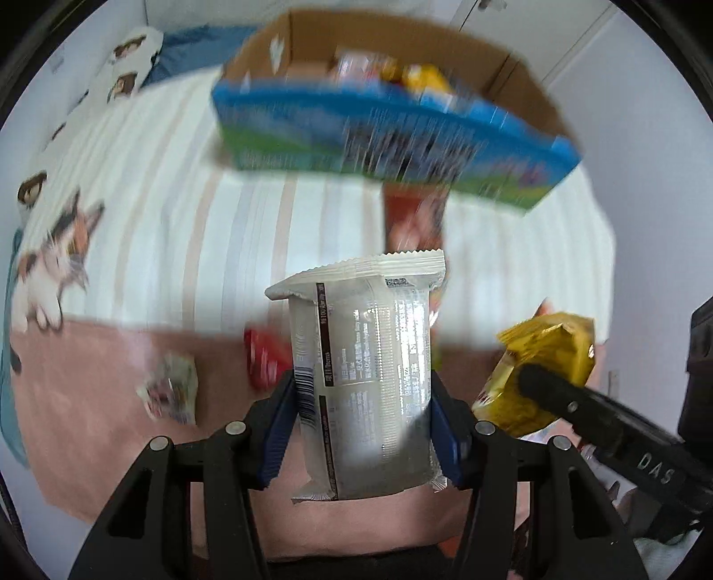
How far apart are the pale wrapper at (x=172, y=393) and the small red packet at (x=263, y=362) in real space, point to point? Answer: They're about 10.9 centimeters apart.
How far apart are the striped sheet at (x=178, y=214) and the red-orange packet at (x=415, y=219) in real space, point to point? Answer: They're about 25.7 centimeters apart.
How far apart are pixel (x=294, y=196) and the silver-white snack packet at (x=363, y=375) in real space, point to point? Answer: They're about 23.3 centimeters apart.
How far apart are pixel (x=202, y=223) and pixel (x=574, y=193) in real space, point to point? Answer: They're about 53.2 centimeters apart.
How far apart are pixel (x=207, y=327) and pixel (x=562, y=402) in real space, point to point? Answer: They're about 29.5 centimeters apart.
